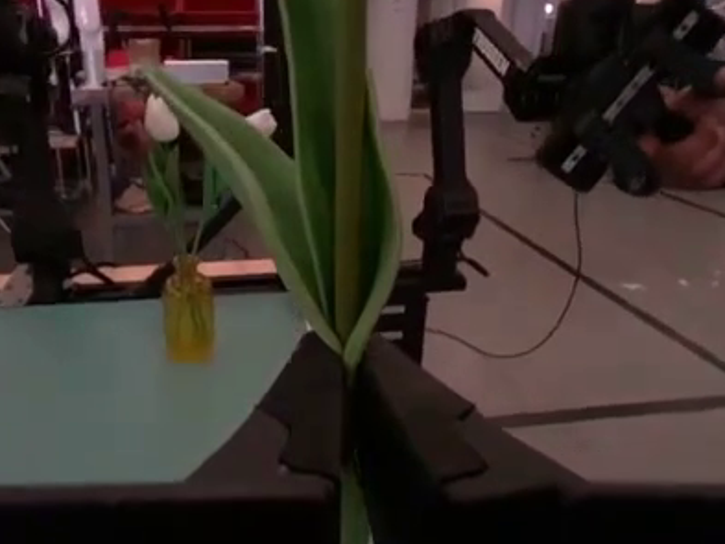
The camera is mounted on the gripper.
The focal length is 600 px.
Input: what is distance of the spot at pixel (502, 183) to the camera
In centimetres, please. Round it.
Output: 521 cm
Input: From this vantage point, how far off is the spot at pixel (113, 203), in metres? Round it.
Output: 2.83 m
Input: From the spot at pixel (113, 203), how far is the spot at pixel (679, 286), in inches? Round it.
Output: 117 in
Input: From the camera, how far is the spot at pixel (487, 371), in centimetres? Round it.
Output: 249 cm
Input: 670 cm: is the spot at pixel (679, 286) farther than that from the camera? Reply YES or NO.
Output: NO
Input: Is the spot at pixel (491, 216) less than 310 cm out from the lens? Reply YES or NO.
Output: NO
